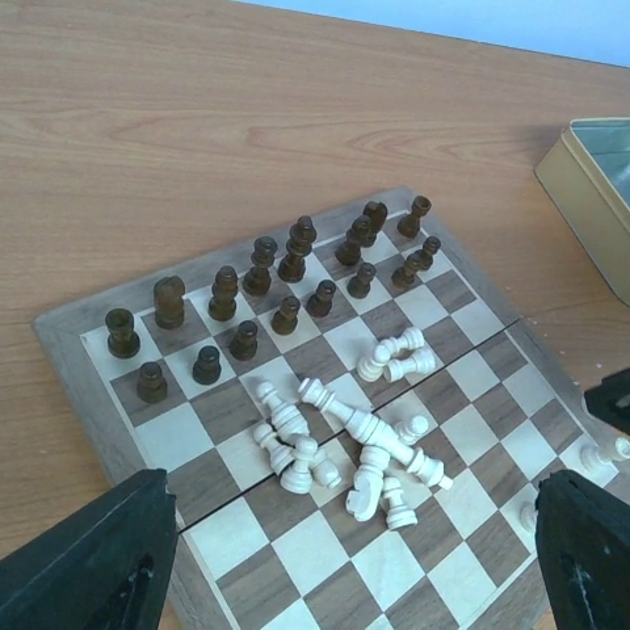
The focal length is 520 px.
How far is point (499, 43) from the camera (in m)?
0.67
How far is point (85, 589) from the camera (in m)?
0.07
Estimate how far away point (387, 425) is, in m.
0.29
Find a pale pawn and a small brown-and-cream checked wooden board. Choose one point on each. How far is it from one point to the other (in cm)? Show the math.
Pale pawn: pixel (420, 361), depth ≈ 32.2 cm
Small brown-and-cream checked wooden board: pixel (268, 557), depth ≈ 25.5 cm
Gap in the image plane ≈ 12.5 cm
Depth gap = 32.2 − 25.5 = 6.7 cm
Distance = √(gap in the image plane² + depth gap²) = √(12.5² + 6.7²) = 14.2 cm
